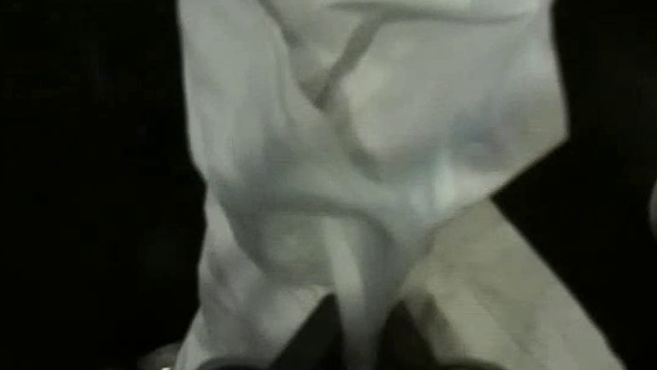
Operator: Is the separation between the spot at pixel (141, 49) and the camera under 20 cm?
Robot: No
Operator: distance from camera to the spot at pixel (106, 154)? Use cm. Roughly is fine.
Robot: Approx. 33 cm
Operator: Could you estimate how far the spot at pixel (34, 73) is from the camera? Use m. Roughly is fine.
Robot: Approx. 0.31 m
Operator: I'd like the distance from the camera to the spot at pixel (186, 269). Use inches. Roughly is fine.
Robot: Approx. 14 in
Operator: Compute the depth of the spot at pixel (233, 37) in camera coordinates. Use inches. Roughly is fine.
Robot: Approx. 5 in
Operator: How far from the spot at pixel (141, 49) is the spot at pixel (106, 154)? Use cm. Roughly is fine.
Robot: Approx. 4 cm
